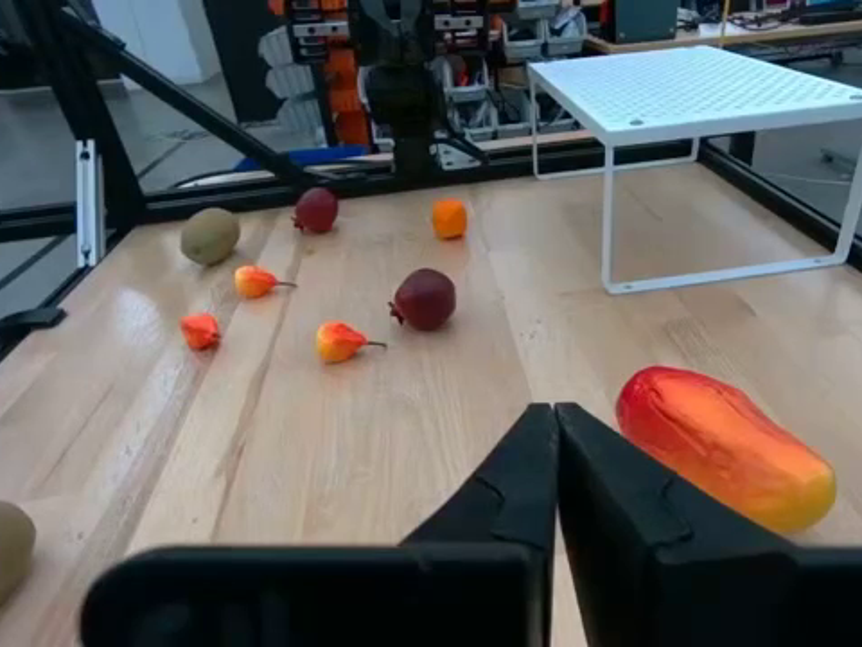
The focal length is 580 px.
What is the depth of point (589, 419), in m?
0.097
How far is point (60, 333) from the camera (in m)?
0.505
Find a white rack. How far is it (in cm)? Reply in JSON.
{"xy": [692, 92], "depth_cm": 49.0}
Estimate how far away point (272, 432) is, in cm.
37.6
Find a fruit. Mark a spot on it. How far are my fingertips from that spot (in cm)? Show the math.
Where the fingertips would meet: at (549, 426), depth: about 10.9 cm
Fruit: at (692, 419), depth: about 28.2 cm
Forward = object depth - fingertip depth = 28.2 - 10.9 = 17.3 cm
Right of the fingertips: about 8.6 cm
Down from the fingertips: about 2.6 cm
Total distance = sqrt(forward^2 + right^2 + down^2) = sqrt(17.3^2 + 8.6^2 + 2.6^2) = 19.5 cm
